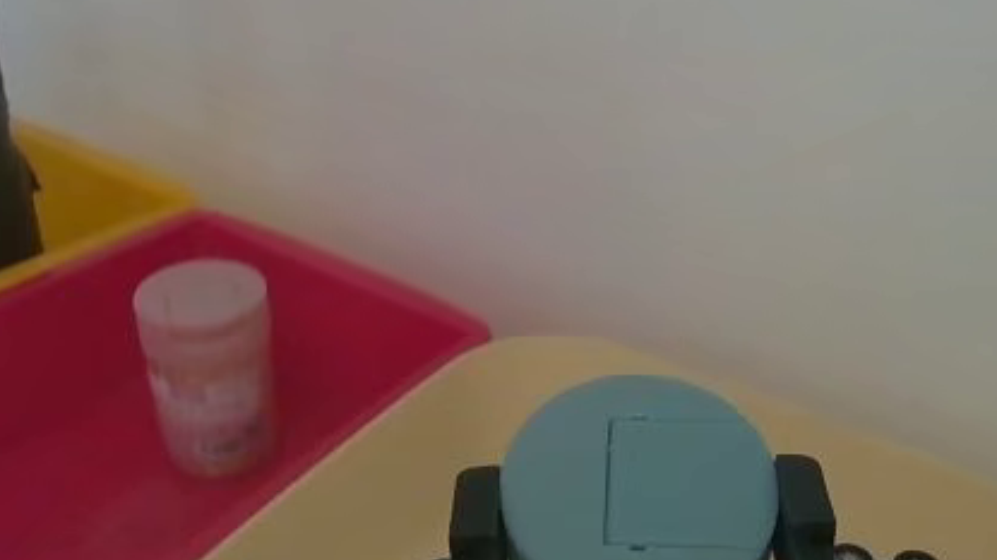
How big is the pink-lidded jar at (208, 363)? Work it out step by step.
Physical span ≈ 9.0 cm
Edge pixels: (195, 260), (222, 474)
Apparent span = √((222 - 195)² + (474 - 260)²) = 216 px
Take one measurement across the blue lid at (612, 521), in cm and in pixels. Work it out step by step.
Physical span ≈ 4.5 cm
Edge pixels: (505, 521), (774, 521)
Apparent span = 774 - 505 = 269 px
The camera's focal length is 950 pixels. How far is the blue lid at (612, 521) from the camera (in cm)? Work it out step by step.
Depth = focal length · physical span / apparent span = 950 · 4.5 / 269 = 15.9 cm
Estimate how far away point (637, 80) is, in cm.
38.5
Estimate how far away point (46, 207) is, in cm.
50.6
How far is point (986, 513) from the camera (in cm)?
32.5
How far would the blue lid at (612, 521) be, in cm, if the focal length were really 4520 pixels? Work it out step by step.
Depth = focal length · physical span / apparent span = 4520 · 4.5 / 269 = 75.6 cm
